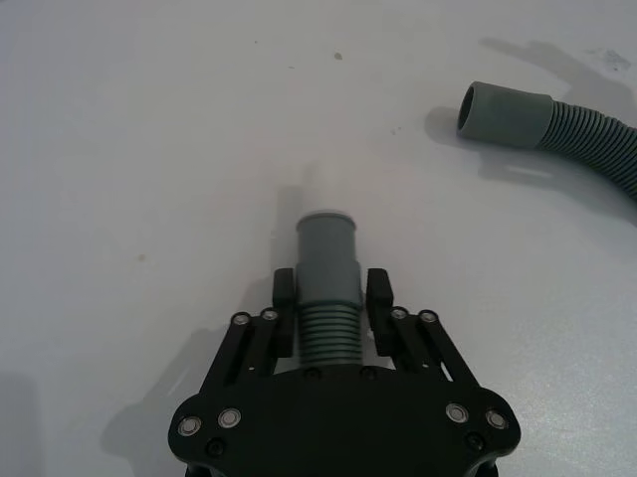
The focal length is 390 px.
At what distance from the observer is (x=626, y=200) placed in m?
0.222

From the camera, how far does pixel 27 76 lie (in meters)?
0.170

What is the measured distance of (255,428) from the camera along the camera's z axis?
0.307ft

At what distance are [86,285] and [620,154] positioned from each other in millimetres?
262

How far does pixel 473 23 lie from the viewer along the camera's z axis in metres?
0.268

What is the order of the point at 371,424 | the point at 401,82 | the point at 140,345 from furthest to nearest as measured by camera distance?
1. the point at 401,82
2. the point at 140,345
3. the point at 371,424

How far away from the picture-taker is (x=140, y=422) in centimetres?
12.4

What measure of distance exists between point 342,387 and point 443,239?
0.100 meters

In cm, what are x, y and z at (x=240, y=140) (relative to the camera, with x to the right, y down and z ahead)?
(-3.5, -4.5, 17.9)

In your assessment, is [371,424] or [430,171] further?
[430,171]

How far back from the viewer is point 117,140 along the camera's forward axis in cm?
16.5

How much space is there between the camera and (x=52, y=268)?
0.138 meters

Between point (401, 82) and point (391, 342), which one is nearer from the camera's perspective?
point (391, 342)

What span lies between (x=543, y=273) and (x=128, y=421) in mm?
183

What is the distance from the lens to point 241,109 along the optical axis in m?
0.187

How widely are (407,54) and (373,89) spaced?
0.044 meters

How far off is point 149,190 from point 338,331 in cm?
9.4

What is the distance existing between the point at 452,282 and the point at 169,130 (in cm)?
14.1

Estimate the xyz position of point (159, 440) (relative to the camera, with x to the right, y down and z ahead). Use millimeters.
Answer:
(-50, 64, 123)

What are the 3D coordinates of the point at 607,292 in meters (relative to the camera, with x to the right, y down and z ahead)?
(0.139, 0.025, 0.186)

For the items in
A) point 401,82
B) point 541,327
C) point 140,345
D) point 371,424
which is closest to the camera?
point 371,424

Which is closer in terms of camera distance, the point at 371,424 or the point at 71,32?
the point at 371,424

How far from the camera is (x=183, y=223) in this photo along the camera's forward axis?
6.12 inches
